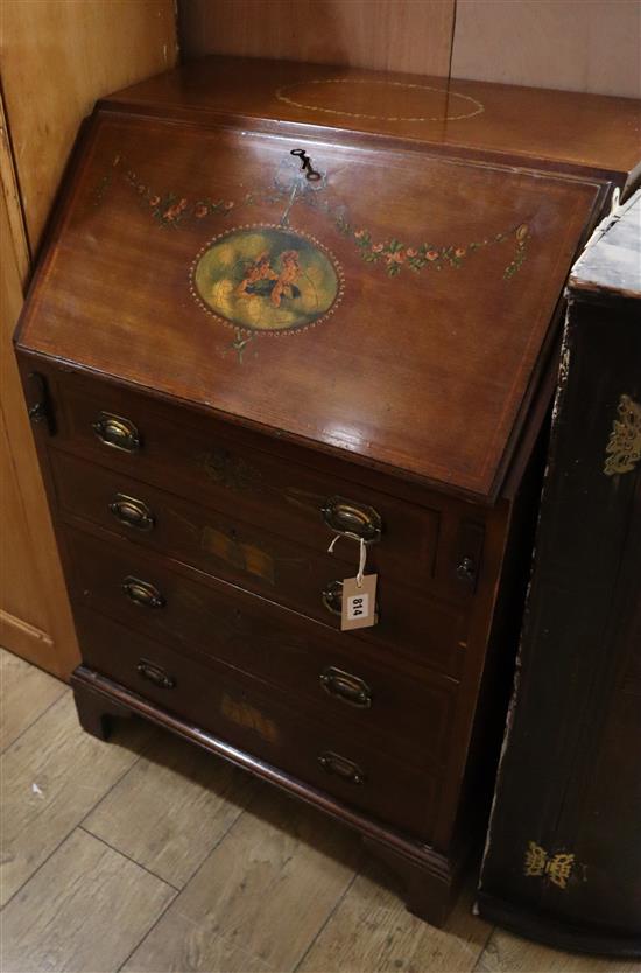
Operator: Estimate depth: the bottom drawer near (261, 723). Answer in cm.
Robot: About 217.0 cm from the camera.
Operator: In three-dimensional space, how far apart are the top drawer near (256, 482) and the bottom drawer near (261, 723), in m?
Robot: The distance is about 0.506 m.
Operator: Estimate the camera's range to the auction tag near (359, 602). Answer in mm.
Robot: Roughly 1826 mm from the viewpoint.
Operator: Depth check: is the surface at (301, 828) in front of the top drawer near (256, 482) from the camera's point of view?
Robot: no
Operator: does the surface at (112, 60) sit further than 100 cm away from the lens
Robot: yes
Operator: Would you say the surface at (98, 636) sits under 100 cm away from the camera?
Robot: no
